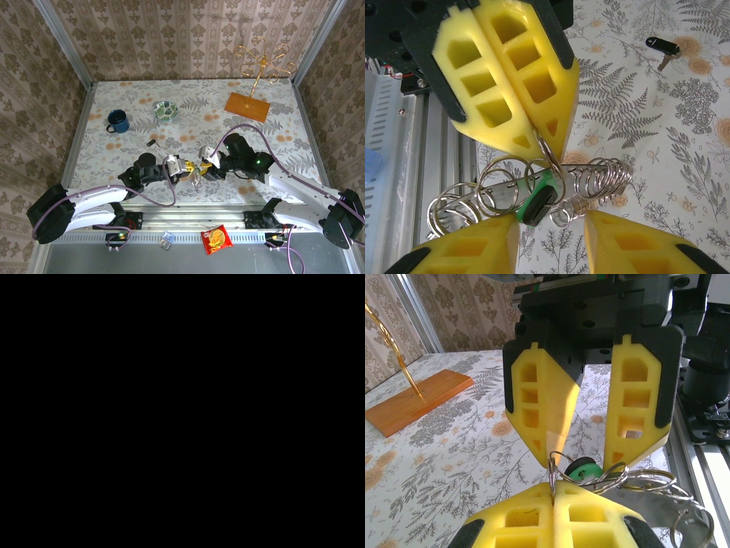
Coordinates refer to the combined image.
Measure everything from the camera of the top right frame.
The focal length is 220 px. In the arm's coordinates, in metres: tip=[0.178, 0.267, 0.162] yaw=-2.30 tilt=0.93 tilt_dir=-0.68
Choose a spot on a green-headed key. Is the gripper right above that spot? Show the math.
Green-headed key: at (539, 200)
Spot straight below the gripper: (552, 221)
Error right in the picture ~ -0.004 m
Error up in the picture ~ 0.007 m
Picture right, in the arm's axes = (cos(yaw), sin(yaw)) = (cos(-2.30), sin(-2.30)) = (-0.666, -0.746)
Picture up, in the arm's axes = (-sin(yaw), cos(yaw)) = (0.746, -0.666)
Move = error right * picture right + error up * picture up = -0.004 * (-0.666, -0.746) + 0.007 * (0.746, -0.666) = (0.008, -0.002) m
Goal = tip + move = (0.178, 0.267) + (0.008, -0.002) = (0.186, 0.265) m
Distance to move = sqrt(0.008**2 + (-0.002)**2) = 0.008 m
Lined up (within 0.02 m)? 0.008 < 0.02, so yes
